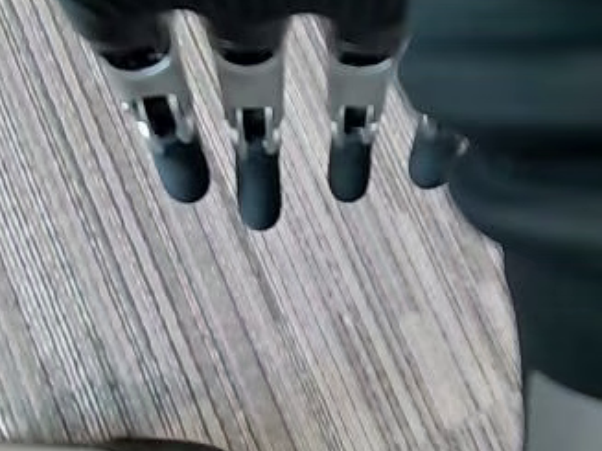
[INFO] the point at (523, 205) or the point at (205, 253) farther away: the point at (205, 253)
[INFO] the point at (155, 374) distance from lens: 39 cm
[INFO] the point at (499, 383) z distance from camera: 50 cm
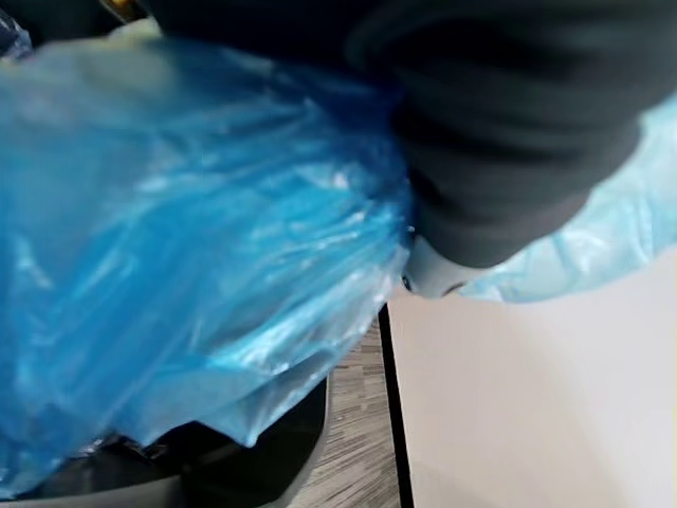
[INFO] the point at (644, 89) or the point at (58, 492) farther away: the point at (58, 492)
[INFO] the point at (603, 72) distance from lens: 6 cm
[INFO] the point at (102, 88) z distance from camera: 8 cm
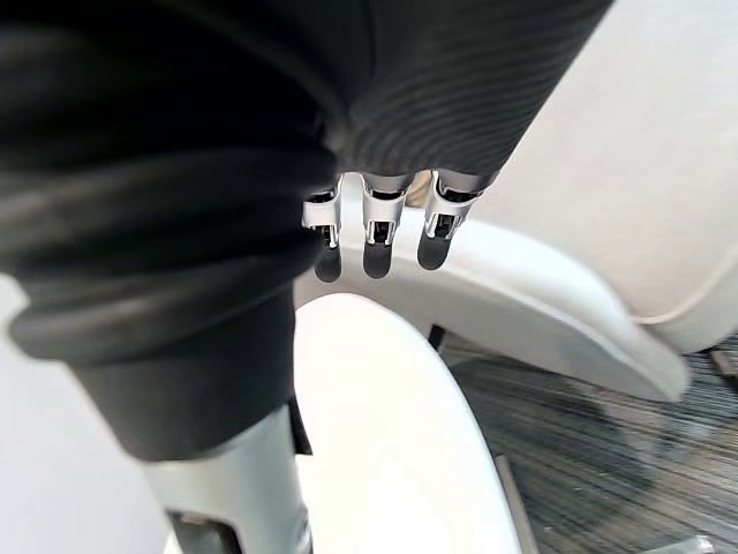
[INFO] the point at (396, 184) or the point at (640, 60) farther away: the point at (640, 60)
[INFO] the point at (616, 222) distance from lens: 31 cm
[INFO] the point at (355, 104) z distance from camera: 6 cm
